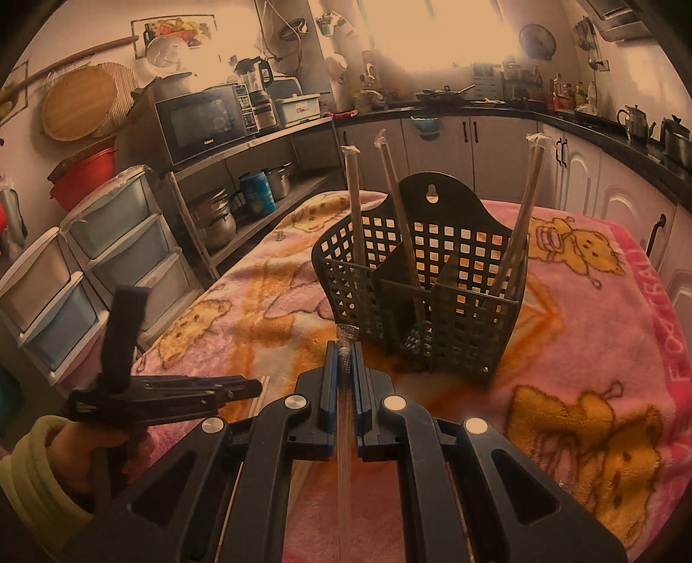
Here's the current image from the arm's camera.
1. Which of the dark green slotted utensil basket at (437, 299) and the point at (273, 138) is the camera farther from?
The point at (273, 138).
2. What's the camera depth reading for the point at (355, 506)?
5.9 inches.
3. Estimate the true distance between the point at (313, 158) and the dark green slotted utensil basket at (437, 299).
70.5 inches.
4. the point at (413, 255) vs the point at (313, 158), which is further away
The point at (313, 158).
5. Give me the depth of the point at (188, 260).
35.0 inches.
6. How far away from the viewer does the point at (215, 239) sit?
35.9 inches.
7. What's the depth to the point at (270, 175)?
47.4 inches.
